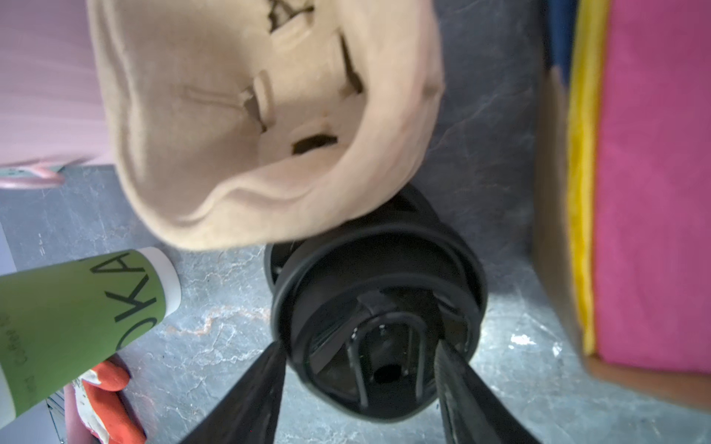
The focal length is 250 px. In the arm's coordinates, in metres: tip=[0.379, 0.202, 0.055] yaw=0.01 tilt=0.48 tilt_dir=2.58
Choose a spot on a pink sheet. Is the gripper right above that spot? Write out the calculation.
Pink sheet: pixel (653, 181)
Going straight down, the gripper lands at: (391, 300)
Offset right in the picture ≈ 0.066 m
Offset up in the picture ≈ 0.065 m
Picture right, in the arm's axes = (cos(yaw), sin(yaw)) = (cos(0.01), sin(0.01)) = (1.000, 0.010)
Picture up, in the arm's axes = (-sin(yaw), cos(yaw)) = (-0.010, 1.000)
Move = offset right × picture right + offset up × picture up = 0.066 × (1.000, 0.010) + 0.065 × (-0.010, 1.000) = (0.065, 0.066) m
Target = tip + move = (0.379, 0.202) + (0.065, 0.066) = (0.444, 0.268) m
Length of the move = √(0.065² + 0.066²) = 0.093 m
Lined up (within 0.02 m)? 0.093 ≥ 0.02, so no
